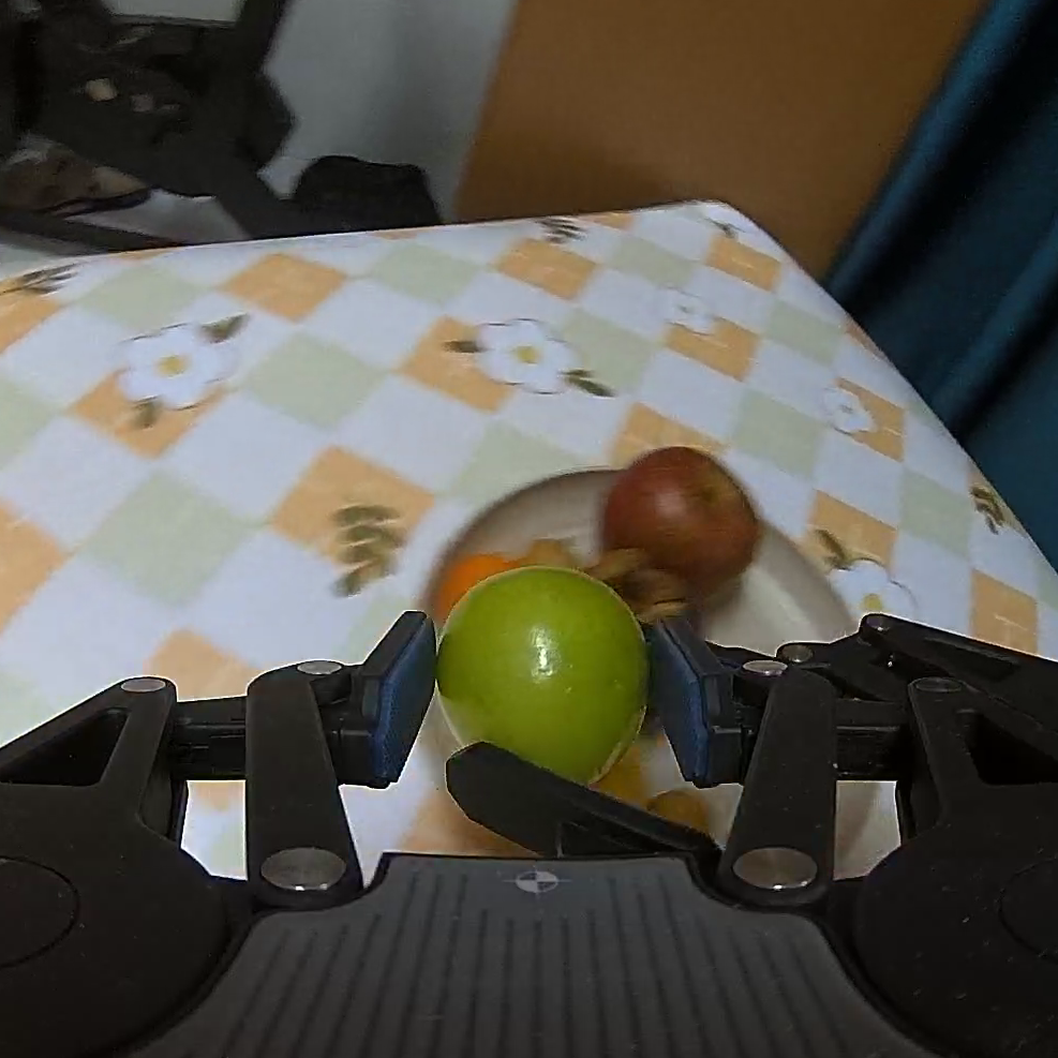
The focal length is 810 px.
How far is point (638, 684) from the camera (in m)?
0.142
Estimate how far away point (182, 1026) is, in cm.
4.2
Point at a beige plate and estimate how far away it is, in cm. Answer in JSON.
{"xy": [783, 600], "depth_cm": 33.2}
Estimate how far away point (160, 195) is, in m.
1.114
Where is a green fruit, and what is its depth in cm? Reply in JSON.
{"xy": [545, 658], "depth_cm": 13.5}
